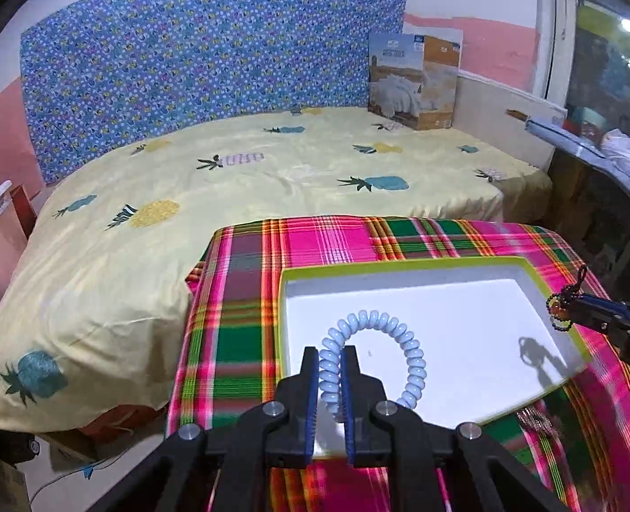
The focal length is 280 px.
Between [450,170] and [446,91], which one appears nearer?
[450,170]

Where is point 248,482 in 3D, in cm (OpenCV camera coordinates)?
(-1.5, 4.8, 4.3)

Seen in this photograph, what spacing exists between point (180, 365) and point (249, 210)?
0.361 meters

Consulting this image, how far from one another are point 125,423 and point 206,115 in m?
1.190

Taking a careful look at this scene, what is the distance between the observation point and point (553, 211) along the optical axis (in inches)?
33.31

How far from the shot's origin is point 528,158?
95.0cm

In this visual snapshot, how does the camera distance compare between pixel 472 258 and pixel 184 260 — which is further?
pixel 184 260

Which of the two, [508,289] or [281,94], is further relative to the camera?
[281,94]

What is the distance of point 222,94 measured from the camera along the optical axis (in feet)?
3.375

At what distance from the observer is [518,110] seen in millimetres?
899

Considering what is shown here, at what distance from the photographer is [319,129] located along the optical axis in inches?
40.43

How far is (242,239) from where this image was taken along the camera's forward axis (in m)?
0.312

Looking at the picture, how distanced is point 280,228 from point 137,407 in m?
0.579

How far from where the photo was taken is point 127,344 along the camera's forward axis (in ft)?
1.013

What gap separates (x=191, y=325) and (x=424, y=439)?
0.712 feet

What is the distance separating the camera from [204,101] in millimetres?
1006

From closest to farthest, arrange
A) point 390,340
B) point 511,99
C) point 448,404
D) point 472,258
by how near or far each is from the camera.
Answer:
1. point 448,404
2. point 390,340
3. point 472,258
4. point 511,99

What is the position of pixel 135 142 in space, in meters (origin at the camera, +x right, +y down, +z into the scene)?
(-0.785, -0.516, 0.939)

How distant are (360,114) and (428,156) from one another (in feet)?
2.021

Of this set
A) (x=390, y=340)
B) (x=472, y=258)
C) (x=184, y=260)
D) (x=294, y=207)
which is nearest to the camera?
(x=390, y=340)

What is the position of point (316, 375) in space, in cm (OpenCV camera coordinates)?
(0.0, 4.3, 9.3)

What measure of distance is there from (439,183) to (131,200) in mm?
793

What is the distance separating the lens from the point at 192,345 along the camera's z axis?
20.2 centimetres
